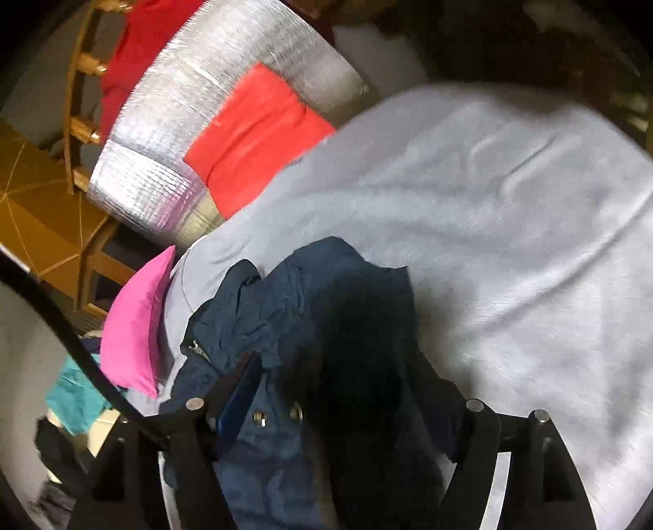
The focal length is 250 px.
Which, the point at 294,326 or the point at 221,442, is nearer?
the point at 221,442

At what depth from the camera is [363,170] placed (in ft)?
0.987

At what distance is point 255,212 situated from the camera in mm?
483

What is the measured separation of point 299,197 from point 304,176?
0.068 m

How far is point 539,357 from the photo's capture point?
4.24 inches

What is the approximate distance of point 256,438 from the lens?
0.165 m

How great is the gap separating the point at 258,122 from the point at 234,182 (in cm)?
17.5

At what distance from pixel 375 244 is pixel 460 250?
3.30 inches

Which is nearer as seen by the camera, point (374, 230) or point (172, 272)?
point (374, 230)

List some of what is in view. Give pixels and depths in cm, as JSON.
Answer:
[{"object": "bunched snap-button", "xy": [259, 418], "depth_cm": 16.9}]

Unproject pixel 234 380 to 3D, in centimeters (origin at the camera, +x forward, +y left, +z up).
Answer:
(9.0, 3.8, -3.7)

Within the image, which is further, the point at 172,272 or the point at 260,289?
the point at 172,272

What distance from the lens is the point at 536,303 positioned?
12.1cm

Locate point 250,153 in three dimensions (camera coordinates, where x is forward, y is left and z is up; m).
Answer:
(0.551, 0.204, 0.339)

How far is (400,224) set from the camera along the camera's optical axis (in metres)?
0.221

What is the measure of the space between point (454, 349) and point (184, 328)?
0.552 metres

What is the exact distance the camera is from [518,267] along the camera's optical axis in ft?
0.449

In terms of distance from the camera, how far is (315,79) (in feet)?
1.760
